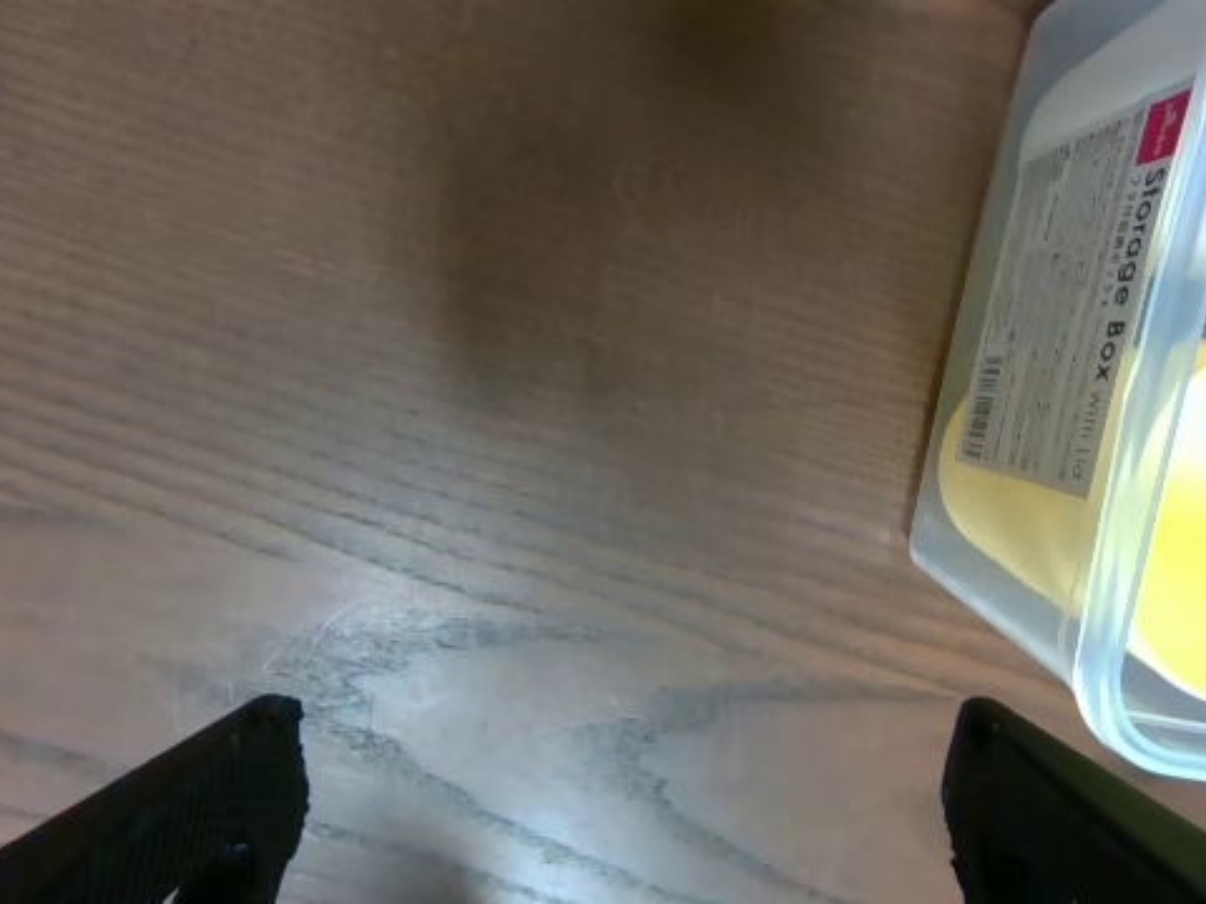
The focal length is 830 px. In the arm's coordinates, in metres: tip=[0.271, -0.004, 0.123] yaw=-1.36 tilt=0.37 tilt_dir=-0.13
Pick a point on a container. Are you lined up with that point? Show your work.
Container: pixel (1179, 593)
Spot straight below the gripper: (563, 527)
Gap right in the image ≈ 0.120 m
Gap up in the image ≈ 0.000 m
Image right, in the arm's axes = (cos(yaw), sin(yaw)) = (cos(-1.36), sin(-1.36)) = (0.209, -0.978)
Image up, in the arm's axes = (-sin(yaw), cos(yaw)) = (0.978, 0.209)
Move = gap right * image right + gap up * image up = 0.120 * (0.209, -0.978) + 0.000 * (0.978, 0.209) = (0.025, -0.117) m
Target = tip + move = (0.271, -0.004) + (0.025, -0.117) = (0.296, -0.121) m
Distance to move = sqrt(0.025^2 + (-0.117)^2) = 0.120 m
Lined up (within 0.02 m)? 0.120 >= 0.02, so no
